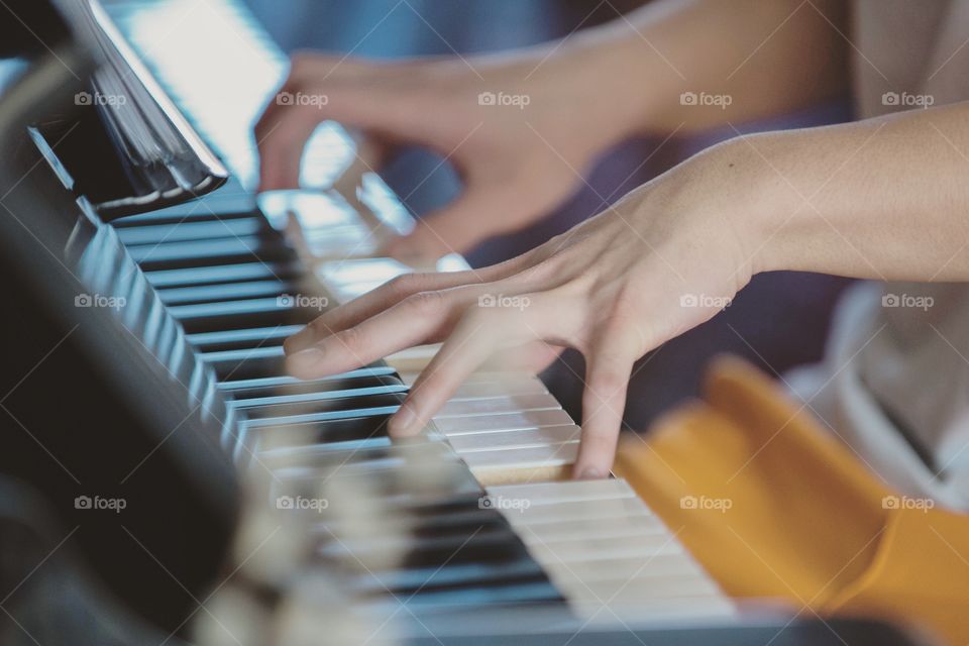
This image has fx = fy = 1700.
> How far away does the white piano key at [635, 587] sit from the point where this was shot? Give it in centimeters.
I'd estimate 55.3 cm.
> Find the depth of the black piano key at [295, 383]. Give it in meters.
Around 0.642 m.
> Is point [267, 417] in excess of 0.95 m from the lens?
No
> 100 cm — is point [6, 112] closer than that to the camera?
Yes
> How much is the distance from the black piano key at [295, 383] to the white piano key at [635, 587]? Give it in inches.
Just about 6.4 in.
